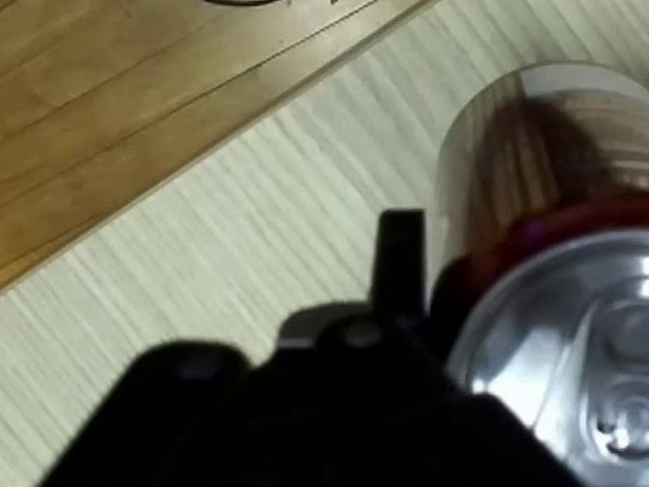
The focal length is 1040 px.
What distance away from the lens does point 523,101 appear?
0.623 feet

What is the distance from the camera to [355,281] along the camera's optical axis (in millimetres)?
300

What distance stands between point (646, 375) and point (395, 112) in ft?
0.503

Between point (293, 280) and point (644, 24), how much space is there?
0.399ft

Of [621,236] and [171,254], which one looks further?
[171,254]

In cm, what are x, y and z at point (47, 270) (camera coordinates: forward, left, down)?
(32.0, 8.2, 0.7)

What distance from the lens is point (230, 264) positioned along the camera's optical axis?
0.307 metres

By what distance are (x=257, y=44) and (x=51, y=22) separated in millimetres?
218

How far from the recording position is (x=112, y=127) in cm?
110.3

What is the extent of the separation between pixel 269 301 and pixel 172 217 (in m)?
0.037

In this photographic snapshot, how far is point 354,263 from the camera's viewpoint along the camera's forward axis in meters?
0.298

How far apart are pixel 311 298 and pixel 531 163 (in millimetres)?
153

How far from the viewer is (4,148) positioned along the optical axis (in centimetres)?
113.8

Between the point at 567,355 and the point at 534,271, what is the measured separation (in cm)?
1.3

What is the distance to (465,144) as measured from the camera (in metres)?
0.192

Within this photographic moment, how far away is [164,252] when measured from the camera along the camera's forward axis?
31.0 cm

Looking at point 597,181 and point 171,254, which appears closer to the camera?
point 597,181

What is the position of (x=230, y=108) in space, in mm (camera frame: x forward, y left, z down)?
(1070, 95, -139)

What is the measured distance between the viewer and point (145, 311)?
318mm

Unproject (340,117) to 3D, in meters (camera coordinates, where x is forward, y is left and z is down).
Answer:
(0.284, -0.004, -0.035)
